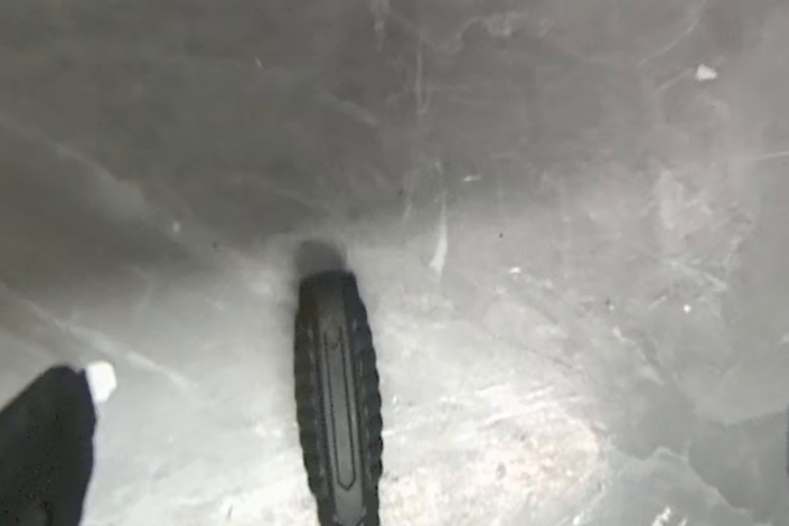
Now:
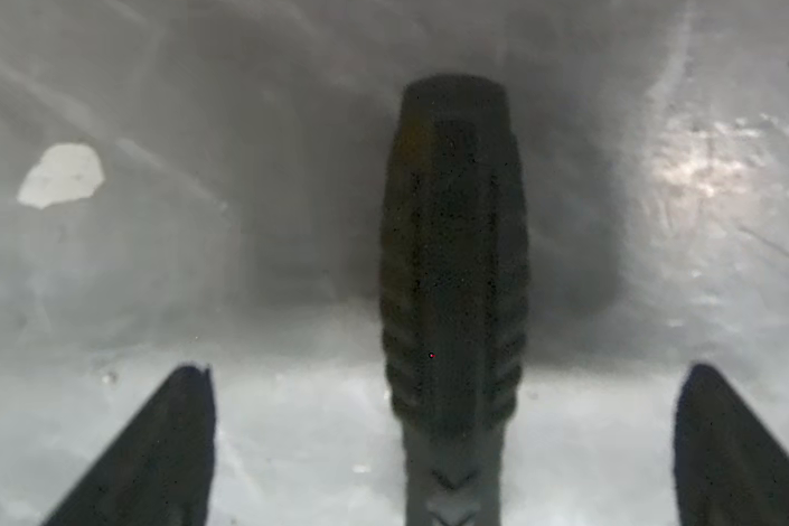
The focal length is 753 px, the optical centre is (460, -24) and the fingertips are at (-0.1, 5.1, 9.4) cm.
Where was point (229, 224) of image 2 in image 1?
[197, 398]
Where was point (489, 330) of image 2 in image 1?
[361, 406]
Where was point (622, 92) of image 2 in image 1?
[417, 266]
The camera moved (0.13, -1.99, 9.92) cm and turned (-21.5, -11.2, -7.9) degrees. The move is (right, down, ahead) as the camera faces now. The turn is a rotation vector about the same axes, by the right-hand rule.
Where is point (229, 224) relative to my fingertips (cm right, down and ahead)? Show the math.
In image 1: (197, 398)
Lens distortion: small, but non-square pixels can throw off triangulation
Depth ≈ 10.8 cm
Right of the camera ≈ -3.3 cm
Down from the camera ≈ 3.3 cm
Offset = (right, down, depth) − fingertips = (-3.3, 3.3, 10.8) − (-0.1, 5.1, 9.4) = (-3.2, -1.8, 1.4) cm
Between the fingers? no
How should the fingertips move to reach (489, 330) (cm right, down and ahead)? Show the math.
In image 1: (361, 406)
Lens distortion: small, but non-square pixels can throw off triangulation
Depth ≈ 9.0 cm
Right of the camera ≈ 0.3 cm
Down from the camera ≈ 4.0 cm
Offset = (right, down, depth) − fingertips = (0.3, 4.0, 9.0) − (-0.1, 5.1, 9.4) = (0.4, -1.1, -0.4) cm
Between the fingers? maybe
